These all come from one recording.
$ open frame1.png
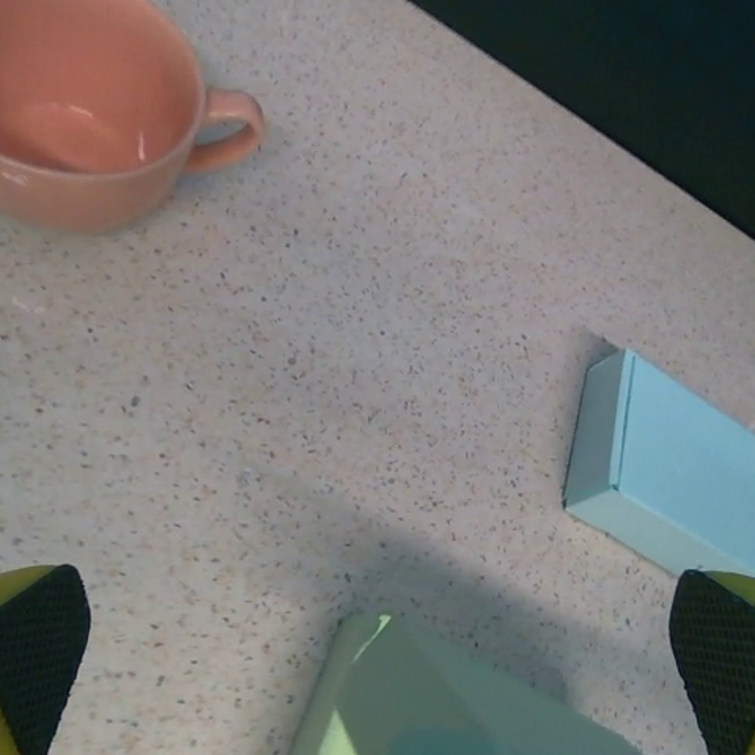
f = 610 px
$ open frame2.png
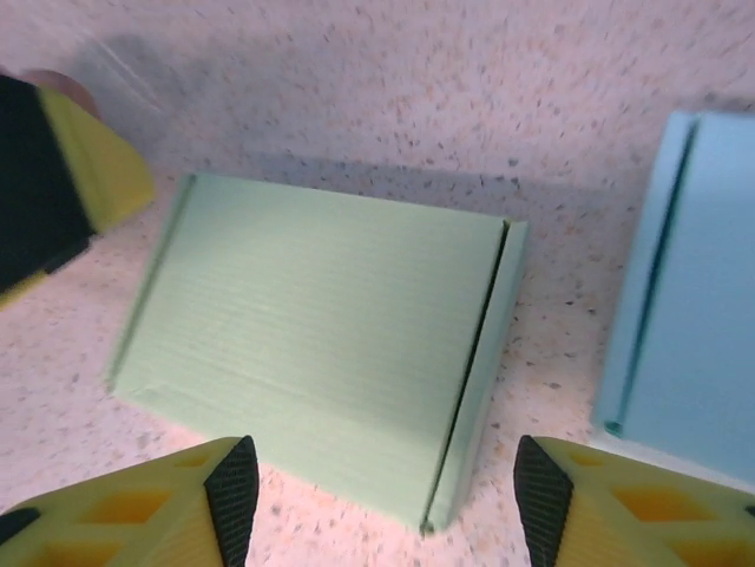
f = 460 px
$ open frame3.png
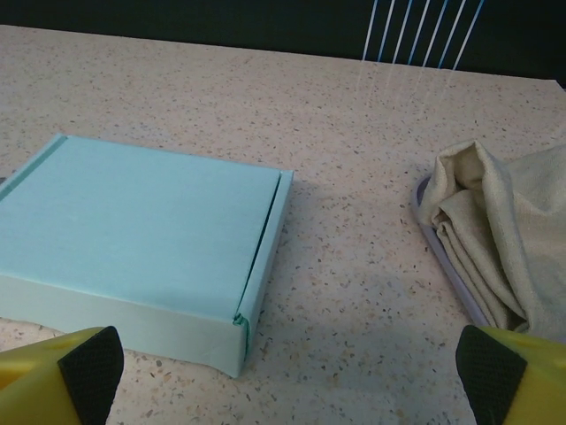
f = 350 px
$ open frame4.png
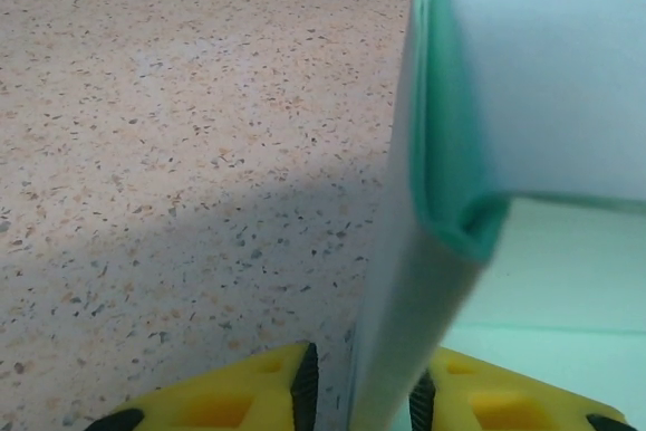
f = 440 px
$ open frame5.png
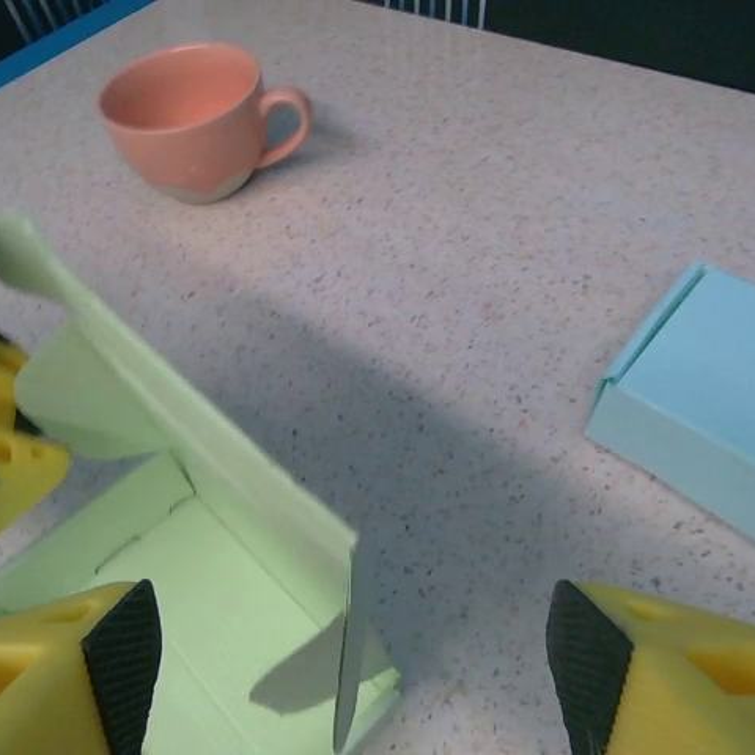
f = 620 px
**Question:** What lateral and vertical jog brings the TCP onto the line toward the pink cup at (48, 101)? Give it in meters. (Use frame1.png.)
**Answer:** 0.164 meters left / 0.058 meters up

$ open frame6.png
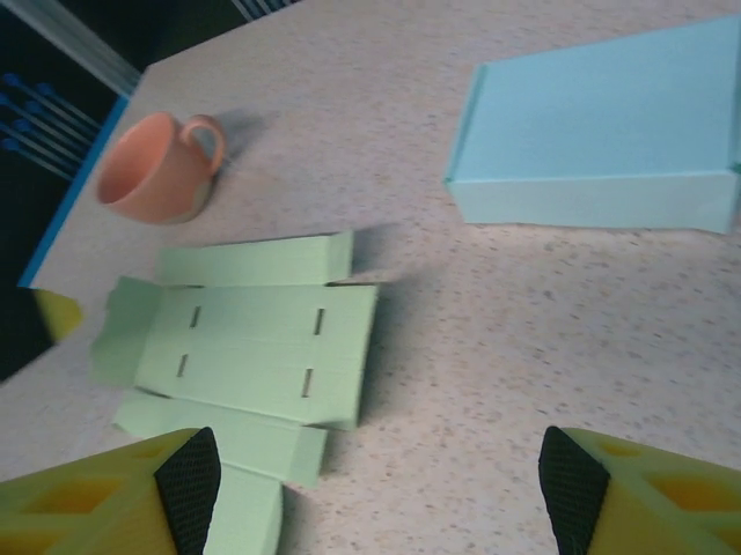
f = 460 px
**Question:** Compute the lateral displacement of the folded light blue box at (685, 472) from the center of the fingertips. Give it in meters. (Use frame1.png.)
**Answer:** 0.192 meters right

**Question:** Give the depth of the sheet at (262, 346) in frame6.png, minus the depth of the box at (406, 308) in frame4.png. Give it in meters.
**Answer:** 0.309 meters

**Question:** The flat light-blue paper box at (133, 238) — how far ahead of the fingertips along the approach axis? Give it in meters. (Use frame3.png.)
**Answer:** around 0.078 meters

